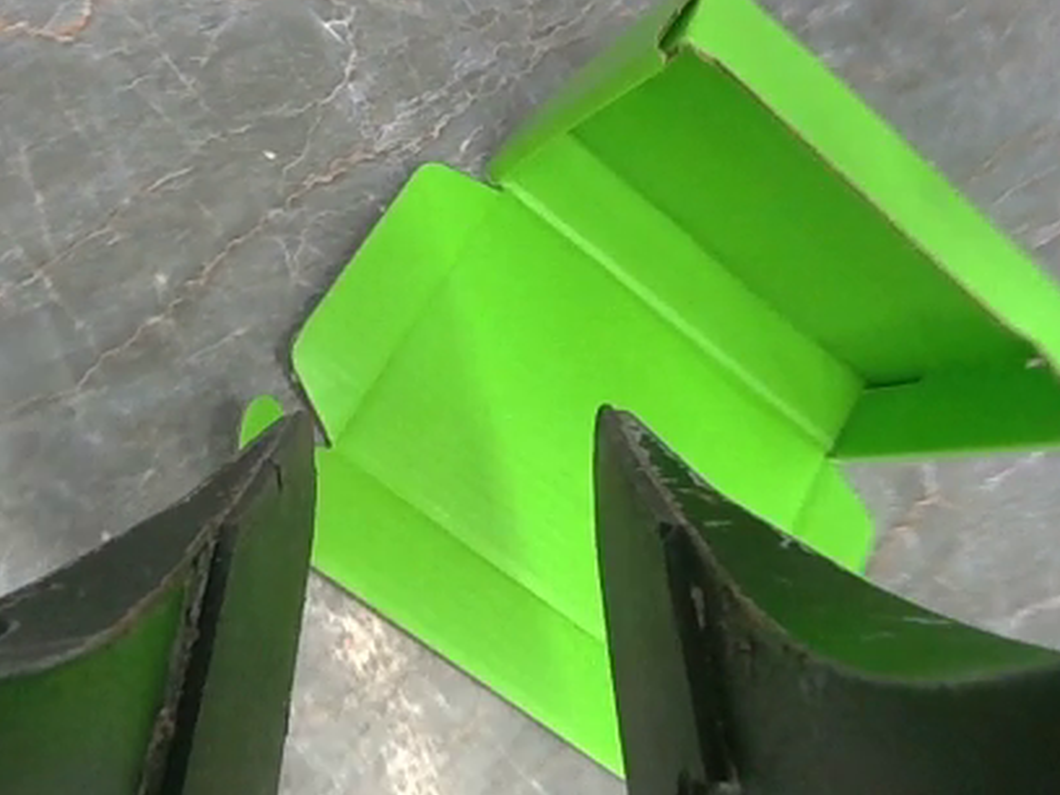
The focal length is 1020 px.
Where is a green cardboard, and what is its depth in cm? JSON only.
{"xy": [705, 248], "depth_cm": 27.4}
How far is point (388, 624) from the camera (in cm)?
22.3
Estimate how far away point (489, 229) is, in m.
0.253
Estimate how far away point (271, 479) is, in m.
0.118
